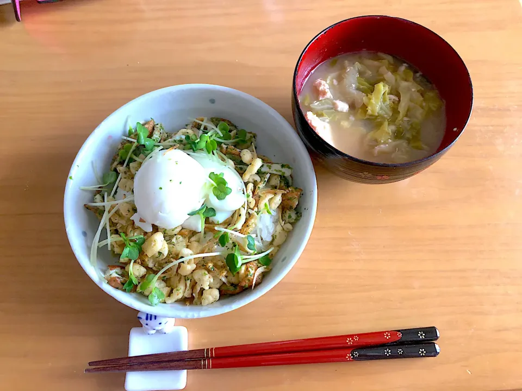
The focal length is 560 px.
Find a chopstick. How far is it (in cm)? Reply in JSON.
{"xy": [284, 358], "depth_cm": 34.1}
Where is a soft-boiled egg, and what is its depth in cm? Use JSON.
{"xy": [182, 190], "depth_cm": 32.7}
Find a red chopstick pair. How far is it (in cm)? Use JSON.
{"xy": [286, 351], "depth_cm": 34.3}
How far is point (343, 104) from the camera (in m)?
0.364
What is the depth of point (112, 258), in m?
0.357
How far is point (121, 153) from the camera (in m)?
0.360
